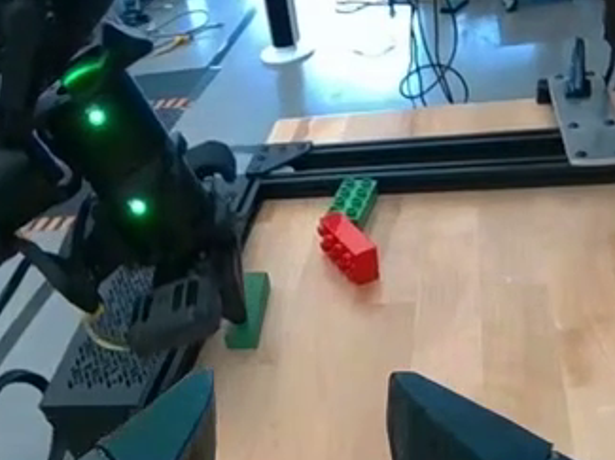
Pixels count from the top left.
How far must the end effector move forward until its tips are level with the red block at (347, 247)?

approx. 37.3 centimetres

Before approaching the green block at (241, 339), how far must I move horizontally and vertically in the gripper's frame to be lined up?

1.7 centimetres to the left, 13.0 centimetres down

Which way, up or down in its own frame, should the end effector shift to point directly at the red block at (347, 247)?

down

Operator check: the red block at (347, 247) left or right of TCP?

right

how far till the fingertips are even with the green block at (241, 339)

approx. 32.9 centimetres

